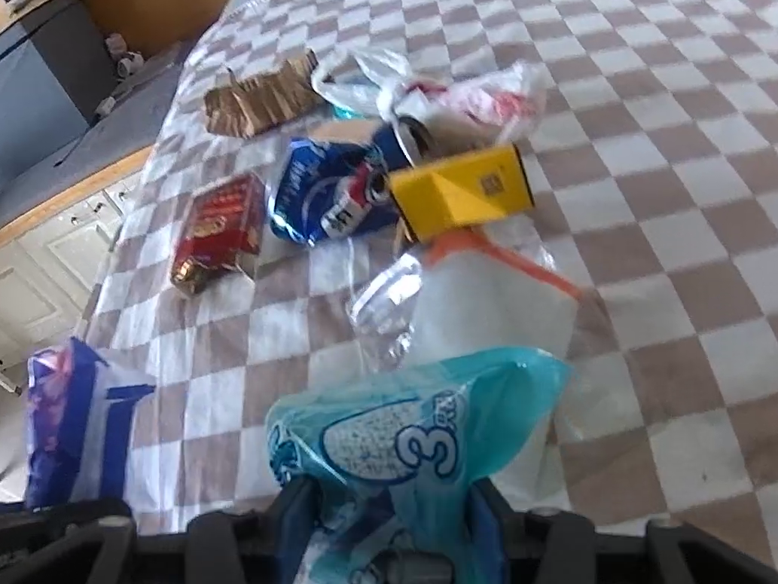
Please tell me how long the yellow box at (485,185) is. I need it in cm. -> 5.2cm
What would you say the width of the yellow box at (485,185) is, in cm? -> 2.8cm
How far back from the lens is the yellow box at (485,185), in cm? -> 20.7cm
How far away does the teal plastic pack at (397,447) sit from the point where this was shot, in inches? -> 5.1in
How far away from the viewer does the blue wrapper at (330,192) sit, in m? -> 0.319m
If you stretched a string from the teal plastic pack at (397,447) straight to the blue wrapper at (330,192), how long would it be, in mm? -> 226mm
